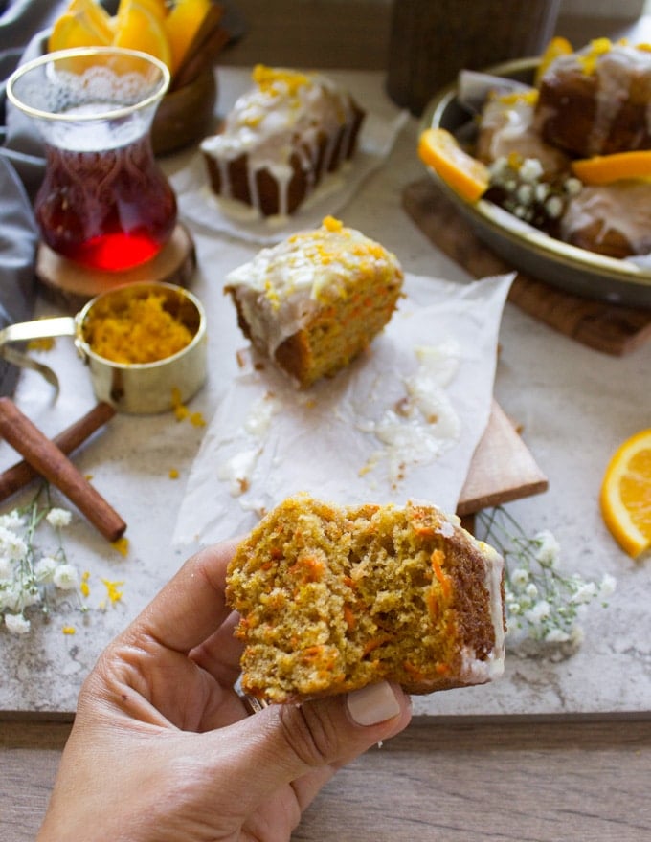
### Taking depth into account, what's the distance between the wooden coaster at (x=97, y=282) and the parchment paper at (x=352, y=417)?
I'd say 132 millimetres.

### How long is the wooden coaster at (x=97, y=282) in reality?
Around 68 millimetres, longest side.

